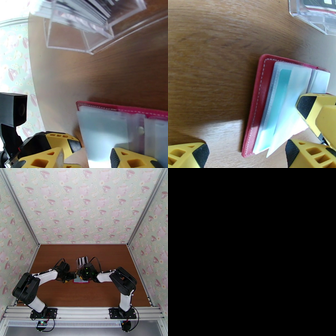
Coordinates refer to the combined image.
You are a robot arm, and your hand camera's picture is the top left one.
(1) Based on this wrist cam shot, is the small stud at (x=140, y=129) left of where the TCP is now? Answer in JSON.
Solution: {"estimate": false}
